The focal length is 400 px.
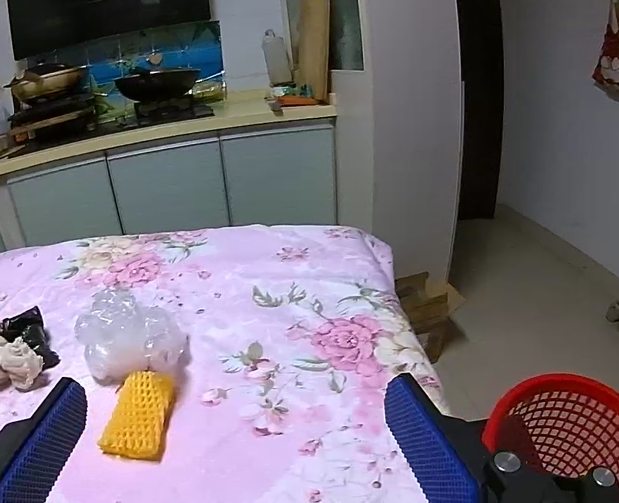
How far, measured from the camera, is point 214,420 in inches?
10.98

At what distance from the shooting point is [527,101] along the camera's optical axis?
1.924 m

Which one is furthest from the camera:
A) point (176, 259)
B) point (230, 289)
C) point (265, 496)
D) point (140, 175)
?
point (140, 175)

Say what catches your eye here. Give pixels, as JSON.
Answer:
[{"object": "yellow foam net sleeve", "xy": [137, 422]}]

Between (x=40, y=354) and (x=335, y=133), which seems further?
(x=335, y=133)

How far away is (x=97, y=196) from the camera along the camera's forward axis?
111.4 cm

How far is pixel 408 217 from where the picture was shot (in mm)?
1178

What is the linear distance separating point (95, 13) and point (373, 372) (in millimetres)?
1627

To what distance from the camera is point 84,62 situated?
1.347 metres

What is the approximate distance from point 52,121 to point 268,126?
722 mm

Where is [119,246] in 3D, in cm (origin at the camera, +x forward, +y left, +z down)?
(53.1, 27.7, -0.9)

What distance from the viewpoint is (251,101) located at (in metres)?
1.493

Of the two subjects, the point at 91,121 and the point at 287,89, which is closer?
the point at 91,121

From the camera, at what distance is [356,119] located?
43.65 inches

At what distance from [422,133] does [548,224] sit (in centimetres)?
145.6

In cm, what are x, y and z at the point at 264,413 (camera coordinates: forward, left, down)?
(28.7, 3.2, 12.5)

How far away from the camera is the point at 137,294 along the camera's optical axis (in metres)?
0.434

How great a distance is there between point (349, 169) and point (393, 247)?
0.914 ft
